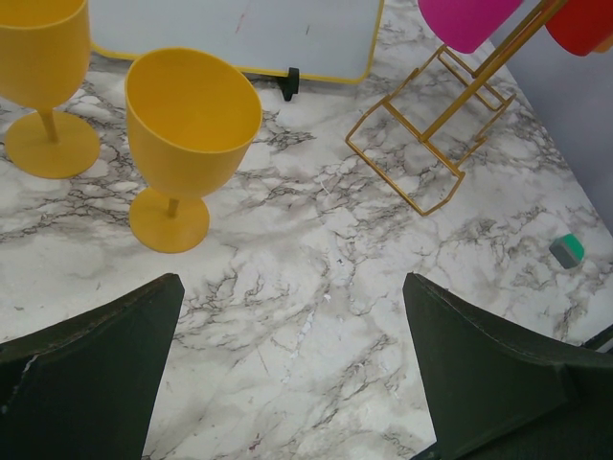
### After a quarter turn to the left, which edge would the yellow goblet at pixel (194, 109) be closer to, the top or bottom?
bottom

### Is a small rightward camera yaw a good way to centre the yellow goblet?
no

